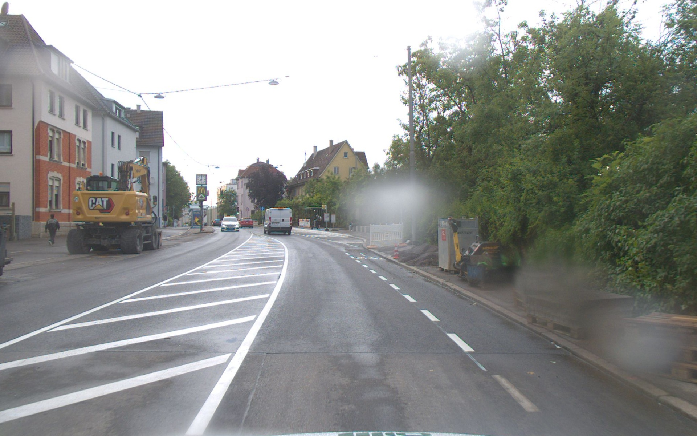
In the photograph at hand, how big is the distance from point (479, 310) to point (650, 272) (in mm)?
2823

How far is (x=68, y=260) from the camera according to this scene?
69.5ft

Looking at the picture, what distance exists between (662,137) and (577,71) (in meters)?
6.82

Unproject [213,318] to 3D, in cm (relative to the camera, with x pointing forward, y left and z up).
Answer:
(891, 214, -151)

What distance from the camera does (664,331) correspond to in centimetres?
600

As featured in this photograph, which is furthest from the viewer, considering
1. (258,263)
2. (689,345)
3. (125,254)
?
(125,254)

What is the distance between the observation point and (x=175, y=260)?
20575 millimetres

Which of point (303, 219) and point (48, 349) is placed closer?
point (48, 349)

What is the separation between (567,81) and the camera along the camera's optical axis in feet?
44.3

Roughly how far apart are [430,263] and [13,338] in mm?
12839

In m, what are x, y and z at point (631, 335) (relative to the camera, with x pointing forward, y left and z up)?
(5.89, -2.79, -1.15)

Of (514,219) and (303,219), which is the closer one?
(514,219)

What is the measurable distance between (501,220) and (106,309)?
1111 centimetres

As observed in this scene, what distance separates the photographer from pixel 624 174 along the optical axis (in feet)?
32.7

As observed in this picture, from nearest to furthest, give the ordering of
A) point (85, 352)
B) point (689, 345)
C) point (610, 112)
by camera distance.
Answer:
point (689, 345)
point (85, 352)
point (610, 112)

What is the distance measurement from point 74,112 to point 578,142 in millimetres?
39438

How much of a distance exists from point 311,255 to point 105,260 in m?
7.70

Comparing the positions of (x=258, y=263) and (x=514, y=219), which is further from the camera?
(x=258, y=263)

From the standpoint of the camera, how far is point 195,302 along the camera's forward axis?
34.1 feet

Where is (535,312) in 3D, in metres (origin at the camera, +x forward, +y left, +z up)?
(8.31, -2.57, -1.32)

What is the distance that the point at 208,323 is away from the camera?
8437mm

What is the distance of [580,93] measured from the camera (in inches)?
634

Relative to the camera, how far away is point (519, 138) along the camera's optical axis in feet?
55.8
